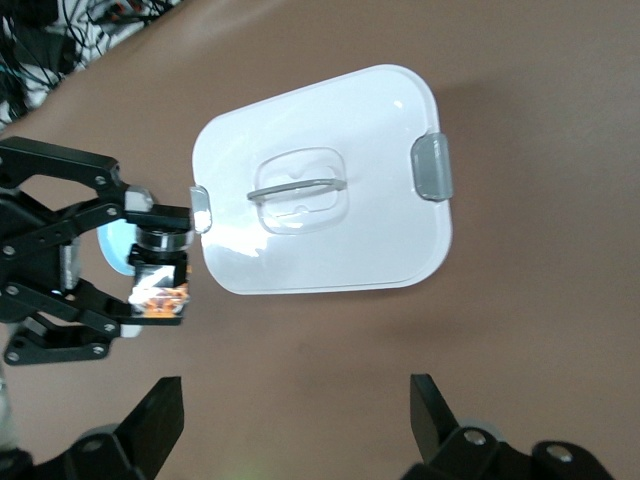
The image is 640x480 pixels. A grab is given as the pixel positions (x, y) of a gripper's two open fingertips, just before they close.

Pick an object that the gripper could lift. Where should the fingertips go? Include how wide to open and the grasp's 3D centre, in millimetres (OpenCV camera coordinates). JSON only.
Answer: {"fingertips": [[294, 177], [297, 201]], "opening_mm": 28, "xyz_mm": [-30, -61, 451]}

